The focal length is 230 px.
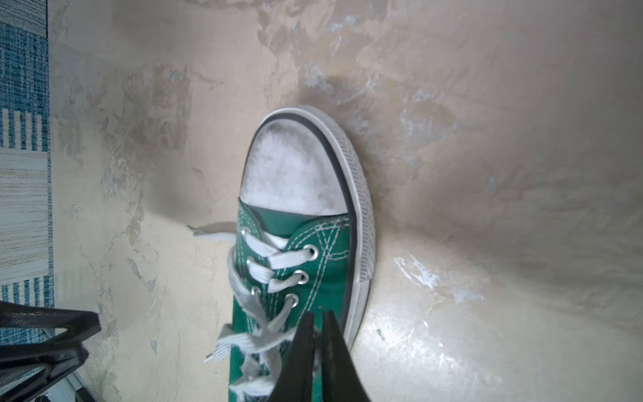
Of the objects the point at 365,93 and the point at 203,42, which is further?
the point at 203,42

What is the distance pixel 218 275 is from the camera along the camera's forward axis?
21.6 cm

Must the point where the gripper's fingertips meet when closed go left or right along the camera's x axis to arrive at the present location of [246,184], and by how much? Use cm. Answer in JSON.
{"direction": "left", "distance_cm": 4.2}

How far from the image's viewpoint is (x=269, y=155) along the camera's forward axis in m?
0.125

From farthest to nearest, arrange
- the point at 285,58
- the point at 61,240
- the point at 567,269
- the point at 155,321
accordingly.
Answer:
the point at 61,240, the point at 155,321, the point at 285,58, the point at 567,269

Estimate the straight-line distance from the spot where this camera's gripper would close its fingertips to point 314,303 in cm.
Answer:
3.8

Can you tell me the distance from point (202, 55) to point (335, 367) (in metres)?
0.250

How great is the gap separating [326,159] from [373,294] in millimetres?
87

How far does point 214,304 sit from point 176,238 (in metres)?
0.079

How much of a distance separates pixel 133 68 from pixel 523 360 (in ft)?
1.375

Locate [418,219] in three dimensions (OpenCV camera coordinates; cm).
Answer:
(5.8, 1.1, 13.0)

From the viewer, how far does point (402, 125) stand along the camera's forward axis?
13.2 centimetres

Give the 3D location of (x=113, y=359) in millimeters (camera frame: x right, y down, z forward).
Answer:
(-306, 226, 338)

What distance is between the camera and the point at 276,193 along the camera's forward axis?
125 millimetres

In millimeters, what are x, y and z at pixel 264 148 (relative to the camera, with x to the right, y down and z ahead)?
(-30, -26, 127)

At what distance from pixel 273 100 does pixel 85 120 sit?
36.4 centimetres

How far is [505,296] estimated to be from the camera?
0.113 m

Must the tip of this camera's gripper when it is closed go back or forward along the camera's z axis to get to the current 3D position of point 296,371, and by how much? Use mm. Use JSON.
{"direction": "back", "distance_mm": 30}

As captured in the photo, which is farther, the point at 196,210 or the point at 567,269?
the point at 196,210

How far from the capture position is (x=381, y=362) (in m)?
0.145

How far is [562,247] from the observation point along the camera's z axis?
4.04 inches

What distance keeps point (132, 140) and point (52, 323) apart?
0.204 m

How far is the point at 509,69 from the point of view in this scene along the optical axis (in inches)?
4.26

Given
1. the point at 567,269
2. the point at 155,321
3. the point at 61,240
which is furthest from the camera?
the point at 61,240

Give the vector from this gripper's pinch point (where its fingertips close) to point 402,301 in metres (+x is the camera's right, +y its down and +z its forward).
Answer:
(0.052, 0.008, 0.043)

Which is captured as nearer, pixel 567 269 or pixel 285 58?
pixel 567 269

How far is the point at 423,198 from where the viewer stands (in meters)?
0.129
